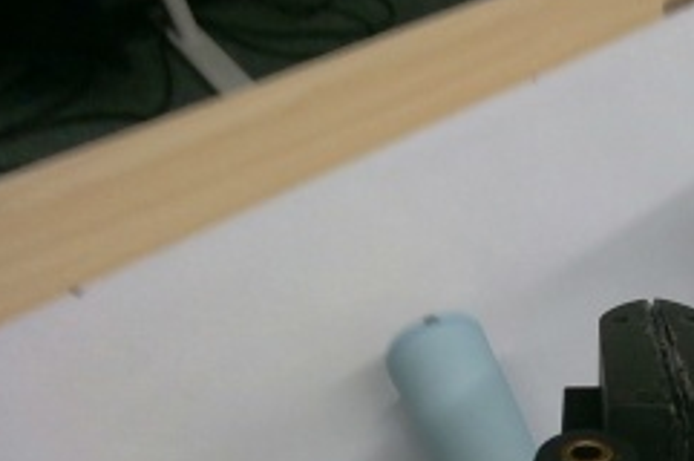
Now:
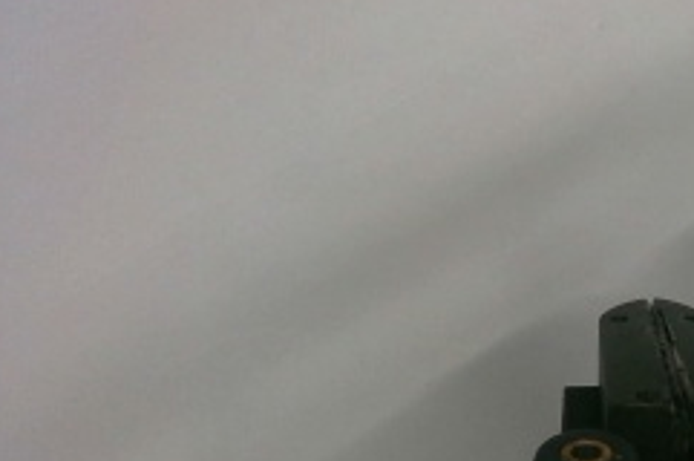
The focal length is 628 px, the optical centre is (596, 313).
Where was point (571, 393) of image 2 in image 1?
on the gripper
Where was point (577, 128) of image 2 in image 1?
out of view
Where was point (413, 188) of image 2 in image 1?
out of view
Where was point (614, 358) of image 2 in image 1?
on the gripper
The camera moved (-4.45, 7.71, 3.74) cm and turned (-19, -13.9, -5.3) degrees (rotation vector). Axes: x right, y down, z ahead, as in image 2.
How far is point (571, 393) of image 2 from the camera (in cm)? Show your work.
Same point in image 1: it moves with the camera, so can't triangulate
Depth ≈ 9.2 cm
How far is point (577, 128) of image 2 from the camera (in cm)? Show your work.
Same point in image 1: out of view, so can't triangulate
Depth ≈ 14.9 cm
